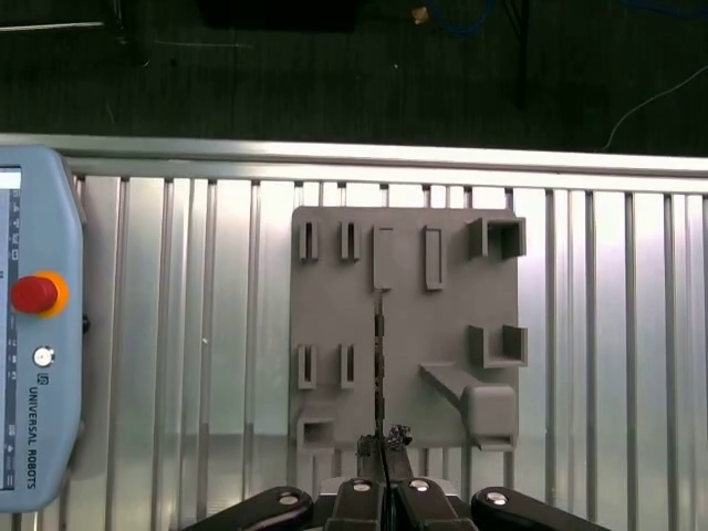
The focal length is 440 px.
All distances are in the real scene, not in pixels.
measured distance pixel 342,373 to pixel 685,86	60.7 inches
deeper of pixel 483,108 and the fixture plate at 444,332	Pixel 483,108
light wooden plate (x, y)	Not in view
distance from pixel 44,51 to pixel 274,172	48.7 inches
